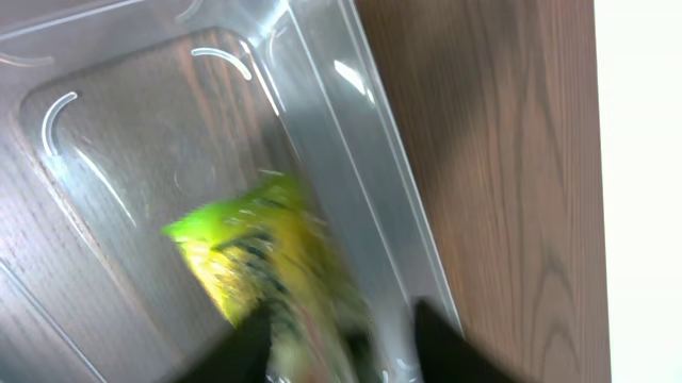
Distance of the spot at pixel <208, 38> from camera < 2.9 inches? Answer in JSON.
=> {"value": false}
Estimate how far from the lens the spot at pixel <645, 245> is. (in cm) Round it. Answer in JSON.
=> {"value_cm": 35}
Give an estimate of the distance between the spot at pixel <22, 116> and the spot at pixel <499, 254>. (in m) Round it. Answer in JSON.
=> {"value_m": 0.34}
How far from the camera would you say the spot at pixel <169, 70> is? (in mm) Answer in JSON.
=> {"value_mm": 171}
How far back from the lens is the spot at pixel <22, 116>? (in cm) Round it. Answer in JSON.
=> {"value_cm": 15}
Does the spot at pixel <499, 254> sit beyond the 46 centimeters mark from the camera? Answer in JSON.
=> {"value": false}
